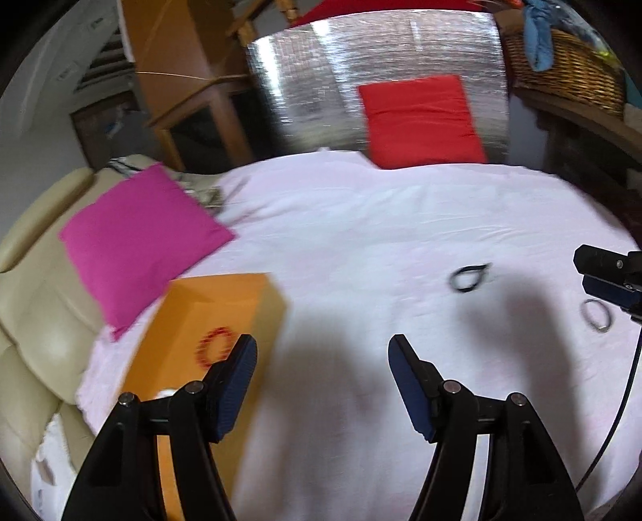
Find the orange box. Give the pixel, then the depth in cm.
x=217, y=321, 34 cm
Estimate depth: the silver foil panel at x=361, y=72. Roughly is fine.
Looks like 69 cm.
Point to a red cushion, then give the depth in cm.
x=419, y=120, 65 cm
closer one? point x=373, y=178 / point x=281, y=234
I'd say point x=281, y=234.
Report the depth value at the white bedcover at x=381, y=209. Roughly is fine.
The white bedcover at x=381, y=209 sits about 46 cm away.
